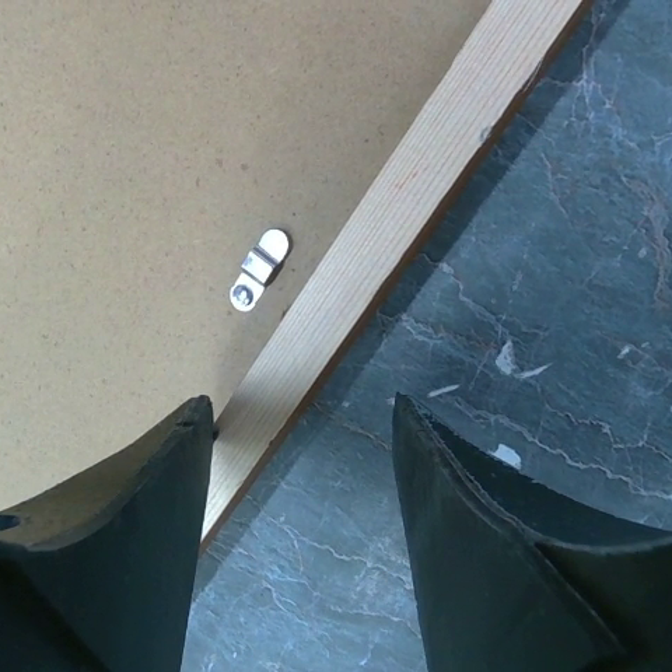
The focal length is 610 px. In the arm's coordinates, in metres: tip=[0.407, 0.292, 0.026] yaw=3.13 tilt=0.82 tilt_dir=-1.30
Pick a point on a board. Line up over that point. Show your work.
Board: at (521, 31)
Where the gripper would land: (302, 407)
Offset right in the picture ≈ 0.049 m
Offset up in the picture ≈ 0.083 m
Picture right, in the arm's axes = (cos(yaw), sin(yaw)) = (cos(3.13), sin(3.13)) = (-1.000, 0.012)
Picture up, in the arm's axes = (-sin(yaw), cos(yaw)) = (-0.012, -1.000)
Move = offset right × picture right + offset up × picture up = 0.049 × (-1.000, 0.012) + 0.083 × (-0.012, -1.000) = (-0.050, -0.082) m
Target = tip + move = (0.407, 0.292) + (-0.050, -0.082) = (0.357, 0.210) m
Length of the move = √((-0.050)² + (-0.082)²) = 0.096 m
Already lined up (within 0.02 m)? 0.096 ≥ 0.02, so no
